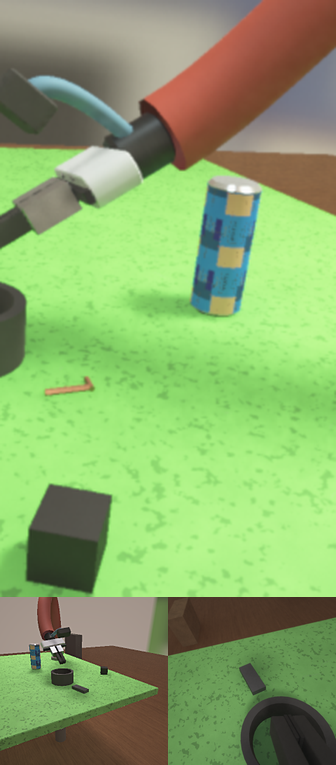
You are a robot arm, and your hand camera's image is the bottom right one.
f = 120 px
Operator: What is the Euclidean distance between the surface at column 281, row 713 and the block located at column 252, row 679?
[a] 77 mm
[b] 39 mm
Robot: [a]
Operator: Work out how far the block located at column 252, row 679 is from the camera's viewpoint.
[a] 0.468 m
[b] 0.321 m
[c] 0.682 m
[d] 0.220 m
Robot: [d]
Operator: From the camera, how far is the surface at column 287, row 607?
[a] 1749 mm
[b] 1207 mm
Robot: [a]
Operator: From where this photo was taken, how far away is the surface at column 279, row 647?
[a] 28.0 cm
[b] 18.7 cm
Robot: [a]
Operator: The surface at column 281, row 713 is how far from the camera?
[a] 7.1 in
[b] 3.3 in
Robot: [a]
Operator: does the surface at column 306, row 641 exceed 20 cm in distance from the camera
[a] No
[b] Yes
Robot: [b]
